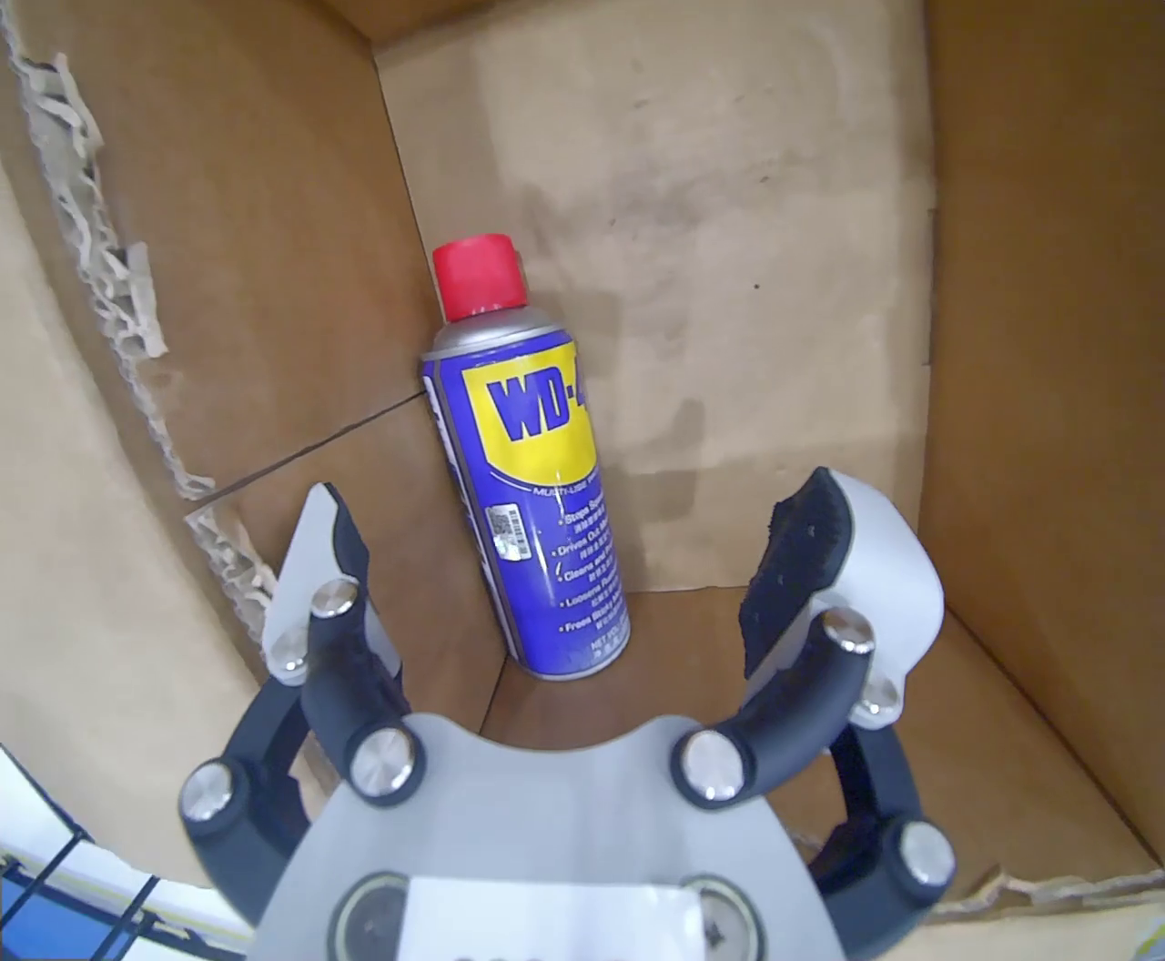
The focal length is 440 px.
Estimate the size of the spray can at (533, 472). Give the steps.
Actual size ≈ 19.5 cm
Edge pixels: (460, 240), (596, 670)
Apparent size = sqrt((596 - 460)^2 + (670 - 240)^2) = 451 px
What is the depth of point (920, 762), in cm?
14.2
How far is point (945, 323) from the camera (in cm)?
17.4
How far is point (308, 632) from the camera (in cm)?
8.0
